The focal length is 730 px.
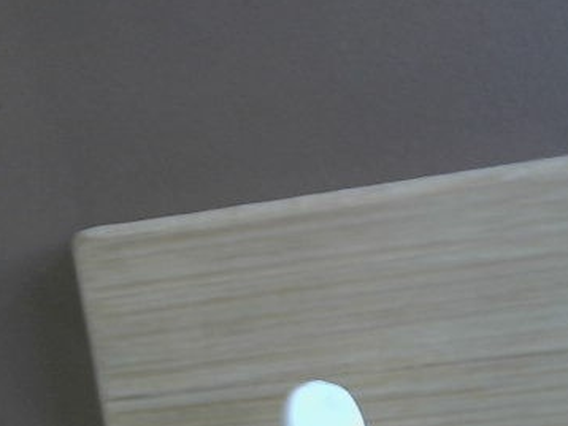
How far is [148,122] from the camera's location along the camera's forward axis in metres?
0.187

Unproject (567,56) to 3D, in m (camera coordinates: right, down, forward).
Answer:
(0.066, -0.037, 0.176)

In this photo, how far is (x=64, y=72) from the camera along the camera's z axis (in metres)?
0.188

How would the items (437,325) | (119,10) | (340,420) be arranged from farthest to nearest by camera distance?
(119,10), (437,325), (340,420)

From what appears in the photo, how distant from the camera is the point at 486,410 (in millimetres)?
164

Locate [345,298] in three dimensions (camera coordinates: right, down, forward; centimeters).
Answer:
(1.4, 1.9, 16.6)

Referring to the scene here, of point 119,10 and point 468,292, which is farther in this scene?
point 119,10

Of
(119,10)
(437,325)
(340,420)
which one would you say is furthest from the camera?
(119,10)

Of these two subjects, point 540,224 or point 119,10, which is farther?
point 119,10

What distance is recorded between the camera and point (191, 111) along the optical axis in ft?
0.609

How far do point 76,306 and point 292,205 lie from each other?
67 millimetres

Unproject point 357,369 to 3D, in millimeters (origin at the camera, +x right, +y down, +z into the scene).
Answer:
(17, 36, 166)

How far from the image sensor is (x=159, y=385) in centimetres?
17.1

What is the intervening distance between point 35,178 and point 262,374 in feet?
0.260

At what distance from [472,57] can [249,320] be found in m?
0.082

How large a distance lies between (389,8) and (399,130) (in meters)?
0.029

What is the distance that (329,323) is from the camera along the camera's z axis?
0.166 m

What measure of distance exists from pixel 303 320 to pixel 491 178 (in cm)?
5.2

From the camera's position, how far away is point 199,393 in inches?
6.68

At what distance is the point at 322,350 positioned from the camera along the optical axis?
16.7 cm

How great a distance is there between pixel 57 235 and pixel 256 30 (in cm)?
7.3

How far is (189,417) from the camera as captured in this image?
17.0 centimetres

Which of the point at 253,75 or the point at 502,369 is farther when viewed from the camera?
the point at 253,75
